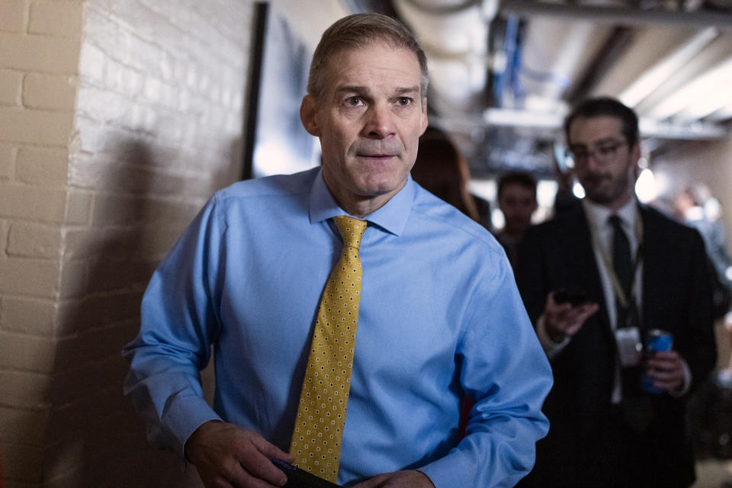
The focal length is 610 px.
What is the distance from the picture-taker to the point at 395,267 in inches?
48.1

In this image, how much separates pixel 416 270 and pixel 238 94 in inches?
52.7

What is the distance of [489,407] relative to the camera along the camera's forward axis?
47.6 inches

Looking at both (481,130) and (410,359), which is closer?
(410,359)

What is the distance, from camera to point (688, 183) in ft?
28.3

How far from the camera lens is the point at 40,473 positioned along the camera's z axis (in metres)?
1.34

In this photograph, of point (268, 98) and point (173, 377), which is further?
point (268, 98)

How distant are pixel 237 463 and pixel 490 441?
0.47m

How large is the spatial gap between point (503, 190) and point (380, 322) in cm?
255

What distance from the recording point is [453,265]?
124cm

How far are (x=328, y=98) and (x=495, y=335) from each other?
584 millimetres

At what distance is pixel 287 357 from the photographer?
1.19 meters

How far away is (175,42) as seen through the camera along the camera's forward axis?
174 cm

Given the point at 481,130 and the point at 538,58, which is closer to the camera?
the point at 538,58

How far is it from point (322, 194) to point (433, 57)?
126 inches

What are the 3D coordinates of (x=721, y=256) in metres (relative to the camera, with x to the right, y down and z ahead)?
(2.47, 0.09, 4.25)

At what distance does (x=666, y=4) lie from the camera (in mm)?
3869

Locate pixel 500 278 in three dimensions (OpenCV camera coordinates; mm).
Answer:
(275, 71, 1246)

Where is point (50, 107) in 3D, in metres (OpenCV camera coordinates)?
(-0.69, -0.30, 1.33)

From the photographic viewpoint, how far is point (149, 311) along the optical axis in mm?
1270

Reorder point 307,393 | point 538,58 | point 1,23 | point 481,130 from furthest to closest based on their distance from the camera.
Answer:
point 481,130 → point 538,58 → point 1,23 → point 307,393

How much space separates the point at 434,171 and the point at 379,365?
1075 mm

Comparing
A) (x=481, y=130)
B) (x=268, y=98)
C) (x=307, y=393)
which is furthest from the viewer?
(x=481, y=130)
